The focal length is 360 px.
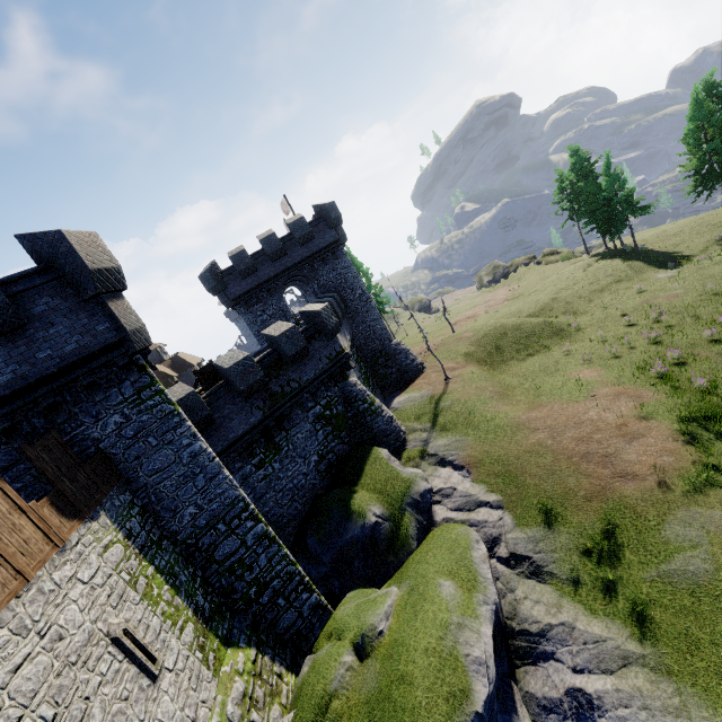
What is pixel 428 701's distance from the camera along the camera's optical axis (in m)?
8.51

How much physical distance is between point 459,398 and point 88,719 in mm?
21018

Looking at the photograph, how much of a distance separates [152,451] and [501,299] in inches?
1912

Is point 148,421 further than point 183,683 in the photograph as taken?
Yes

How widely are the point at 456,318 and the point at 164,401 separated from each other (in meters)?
45.9

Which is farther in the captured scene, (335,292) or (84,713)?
(335,292)

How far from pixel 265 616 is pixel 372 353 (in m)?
21.4

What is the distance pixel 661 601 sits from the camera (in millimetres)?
9852

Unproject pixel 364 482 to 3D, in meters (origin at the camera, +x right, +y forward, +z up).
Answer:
(0.21, 18.97, -6.37)

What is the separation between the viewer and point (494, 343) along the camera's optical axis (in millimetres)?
29922

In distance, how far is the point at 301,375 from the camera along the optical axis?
19.8m

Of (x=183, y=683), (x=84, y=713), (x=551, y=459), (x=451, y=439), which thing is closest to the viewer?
(x=84, y=713)

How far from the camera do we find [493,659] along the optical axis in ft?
32.2

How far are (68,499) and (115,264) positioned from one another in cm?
665

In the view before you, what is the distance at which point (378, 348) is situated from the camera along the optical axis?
31.3 meters

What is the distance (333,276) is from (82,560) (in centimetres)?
2457

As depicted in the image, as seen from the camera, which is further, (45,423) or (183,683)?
(45,423)

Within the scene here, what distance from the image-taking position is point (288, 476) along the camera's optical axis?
755 inches

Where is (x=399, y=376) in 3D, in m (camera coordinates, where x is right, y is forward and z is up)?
(3.32, 30.81, -1.30)

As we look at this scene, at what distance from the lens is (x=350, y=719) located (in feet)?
31.0

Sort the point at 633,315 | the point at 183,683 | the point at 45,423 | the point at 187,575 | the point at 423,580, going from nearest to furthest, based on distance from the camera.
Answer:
the point at 183,683, the point at 45,423, the point at 187,575, the point at 423,580, the point at 633,315

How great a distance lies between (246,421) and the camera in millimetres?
17688

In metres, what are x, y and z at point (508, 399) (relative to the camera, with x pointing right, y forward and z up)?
(9.14, 22.41, -2.42)
